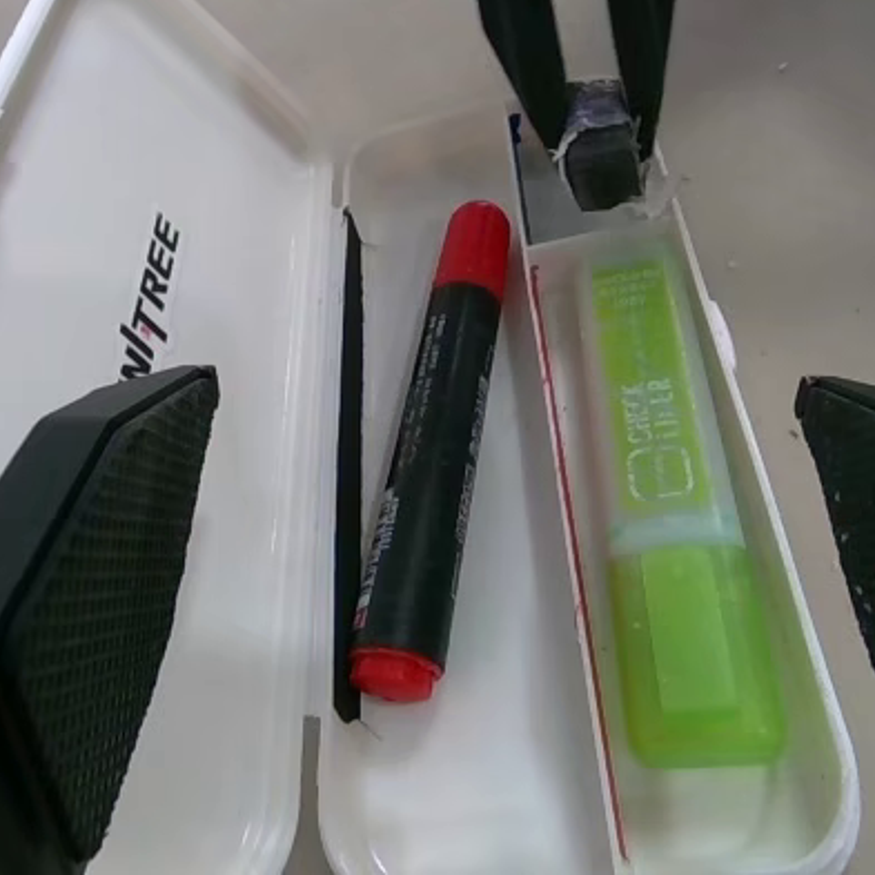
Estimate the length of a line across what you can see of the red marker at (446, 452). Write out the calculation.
Real size ≈ 1.7 cm
Edge pixels: (398, 445), (475, 457)
Size in pixels = √((475 - 398)² + (457 - 445)²) = 78 px
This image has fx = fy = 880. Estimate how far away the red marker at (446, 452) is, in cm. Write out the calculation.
Distance from the camera = focal length × real size / size in pixels = 880 × 1.7 / 78 = 19.2 cm
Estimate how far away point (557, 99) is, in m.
0.209
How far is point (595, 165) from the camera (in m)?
0.205
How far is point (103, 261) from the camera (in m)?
0.171
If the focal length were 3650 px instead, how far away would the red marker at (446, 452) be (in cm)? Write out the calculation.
Distance from the camera = focal length × real size / size in pixels = 3650 × 1.7 / 78 = 79.6 cm
